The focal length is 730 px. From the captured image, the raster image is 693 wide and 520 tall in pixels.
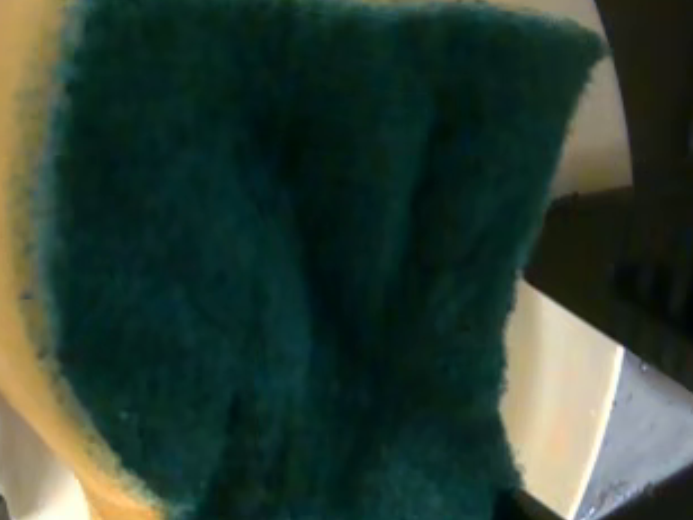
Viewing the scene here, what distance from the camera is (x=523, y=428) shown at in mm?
138

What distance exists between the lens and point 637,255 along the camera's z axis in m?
0.116

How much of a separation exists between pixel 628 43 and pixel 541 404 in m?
0.068

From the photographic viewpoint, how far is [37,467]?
0.326 ft

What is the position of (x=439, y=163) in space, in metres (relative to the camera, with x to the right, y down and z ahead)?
(0.009, -0.010, 0.078)

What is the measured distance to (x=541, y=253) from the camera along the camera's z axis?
0.127 m

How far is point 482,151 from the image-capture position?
0.079 m

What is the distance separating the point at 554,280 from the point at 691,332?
0.022m

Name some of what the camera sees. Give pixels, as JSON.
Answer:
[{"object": "sponge", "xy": [300, 273]}]

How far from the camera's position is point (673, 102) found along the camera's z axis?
15.4 centimetres

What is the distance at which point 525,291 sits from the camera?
13.5 centimetres

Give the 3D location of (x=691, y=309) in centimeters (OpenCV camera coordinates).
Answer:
(5.0, 0.7, 11.3)

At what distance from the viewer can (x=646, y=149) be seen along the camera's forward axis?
0.504ft
